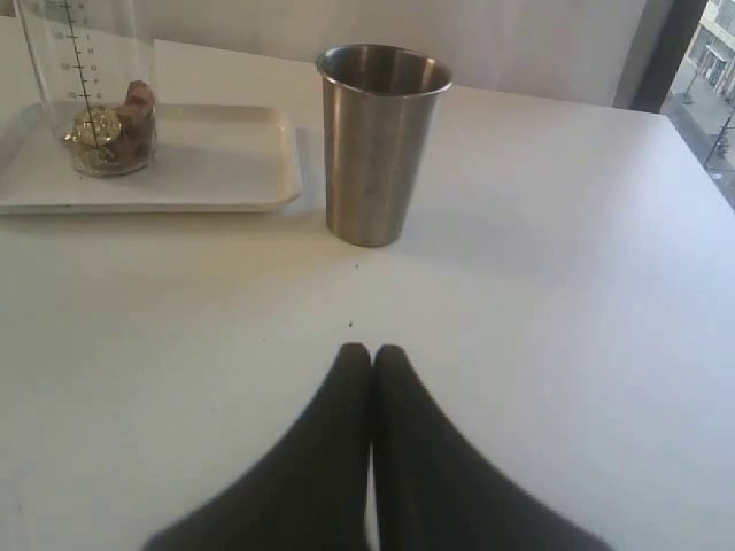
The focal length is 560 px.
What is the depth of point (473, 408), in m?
0.307
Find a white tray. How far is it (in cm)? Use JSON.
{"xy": [225, 160], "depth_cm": 49.0}
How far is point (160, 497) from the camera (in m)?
0.250
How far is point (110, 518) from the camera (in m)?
0.241
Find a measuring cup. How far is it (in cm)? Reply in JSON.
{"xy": [90, 46], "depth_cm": 38.2}
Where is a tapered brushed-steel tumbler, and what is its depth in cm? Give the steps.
Pixel: (365, 69)
Edges: (384, 46), (384, 245)
Apparent span = 245 - 46 = 199 px
True span ≈ 13.8 cm
Distance from the camera = focal length × true span / apparent span = 560 × 13.8 / 199 = 38.8 cm
